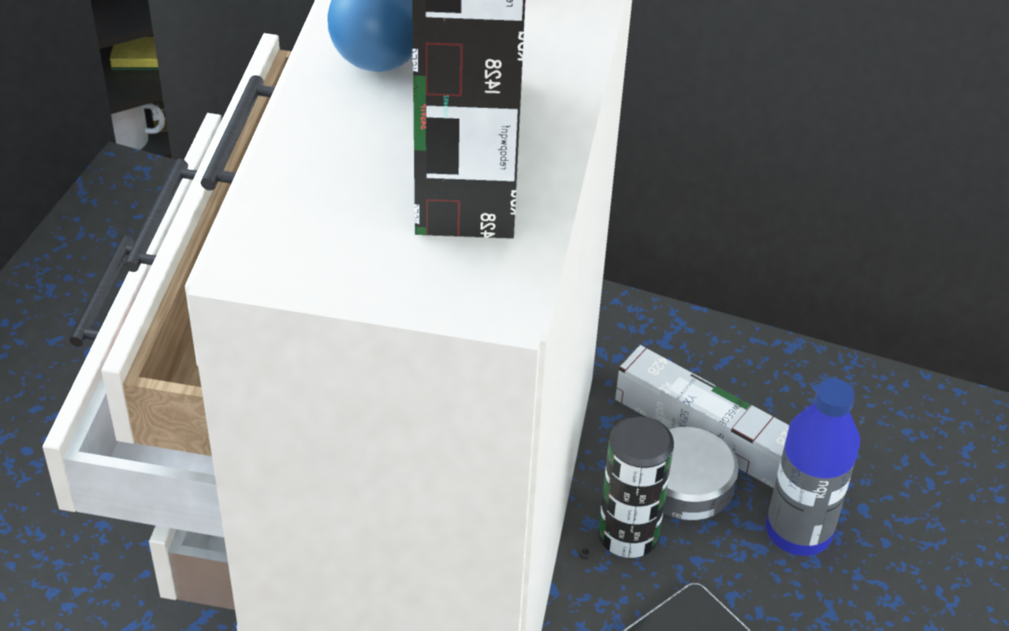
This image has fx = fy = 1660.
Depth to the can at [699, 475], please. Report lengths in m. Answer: Close to 1.45 metres.
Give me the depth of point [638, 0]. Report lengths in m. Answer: About 1.60 metres.
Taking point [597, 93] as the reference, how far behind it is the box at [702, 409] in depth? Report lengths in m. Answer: Estimated 0.38 metres.
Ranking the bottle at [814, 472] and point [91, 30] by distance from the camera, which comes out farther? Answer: Point [91, 30] is the more distant one.
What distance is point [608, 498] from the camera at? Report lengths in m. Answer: About 1.39 metres.
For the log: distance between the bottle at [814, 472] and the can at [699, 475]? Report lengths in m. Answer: I'd say 0.13 metres.
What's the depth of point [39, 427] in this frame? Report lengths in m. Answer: I'd estimate 1.51 metres.
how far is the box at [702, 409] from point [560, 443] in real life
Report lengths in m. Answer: I get 0.28 metres.
